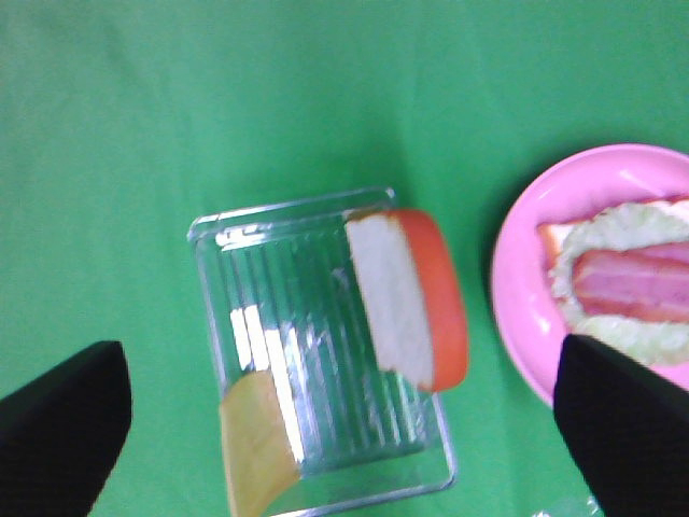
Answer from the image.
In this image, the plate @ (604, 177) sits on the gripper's right.
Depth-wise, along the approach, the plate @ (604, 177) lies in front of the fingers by 10.9 inches.
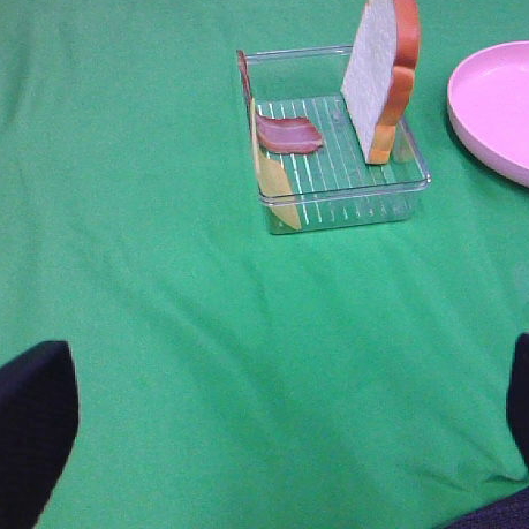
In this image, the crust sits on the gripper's right.
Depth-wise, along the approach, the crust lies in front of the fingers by 14.3 inches.
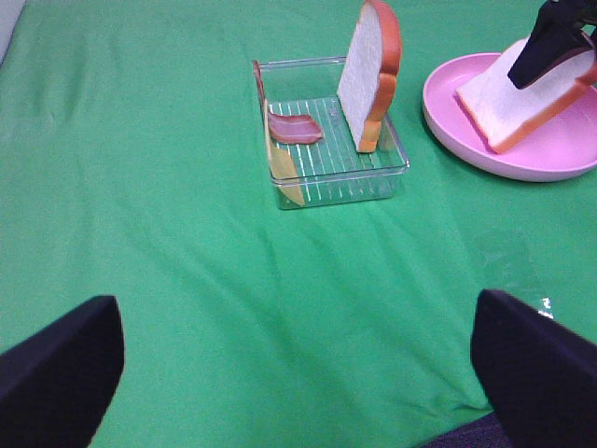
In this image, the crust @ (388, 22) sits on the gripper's right.
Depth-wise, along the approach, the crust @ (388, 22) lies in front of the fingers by 14.3 inches.
